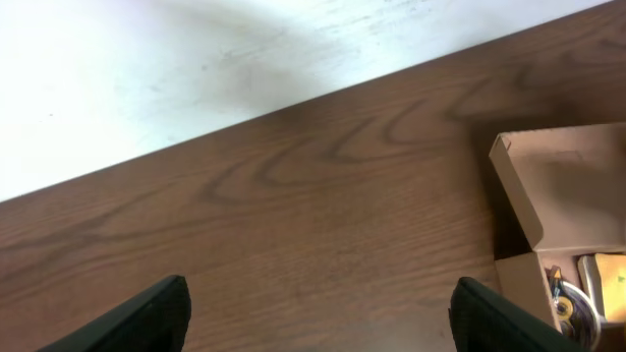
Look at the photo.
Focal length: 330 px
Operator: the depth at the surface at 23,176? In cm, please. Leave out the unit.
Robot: 48.9
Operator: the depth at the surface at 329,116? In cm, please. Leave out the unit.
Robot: 53.8
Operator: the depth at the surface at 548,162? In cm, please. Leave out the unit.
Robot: 39.9
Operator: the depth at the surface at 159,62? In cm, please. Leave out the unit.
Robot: 38.3
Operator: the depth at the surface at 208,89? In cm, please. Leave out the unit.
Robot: 44.9
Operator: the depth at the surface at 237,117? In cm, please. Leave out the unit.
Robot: 53.1
